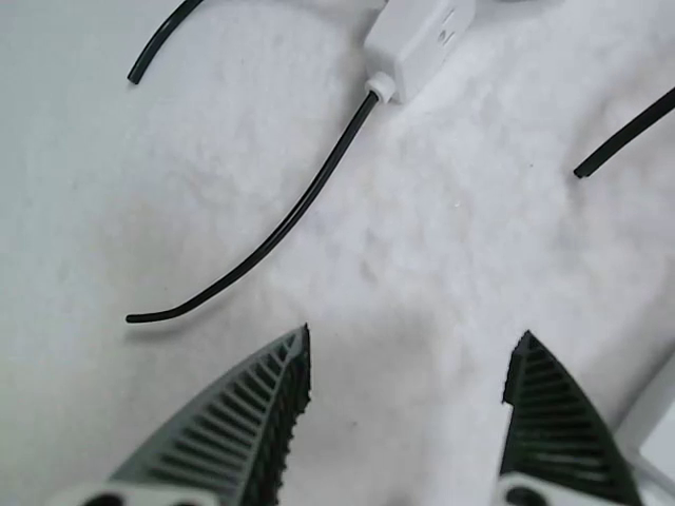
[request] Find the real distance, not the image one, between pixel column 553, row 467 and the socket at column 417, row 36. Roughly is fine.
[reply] ~5 in
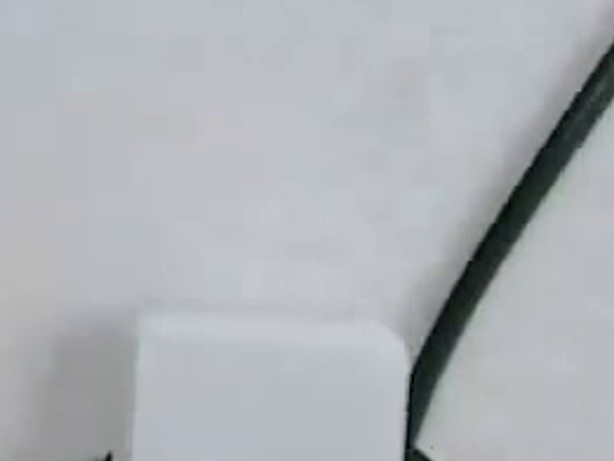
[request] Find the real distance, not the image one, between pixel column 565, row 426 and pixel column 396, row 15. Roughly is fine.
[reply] ~2 in
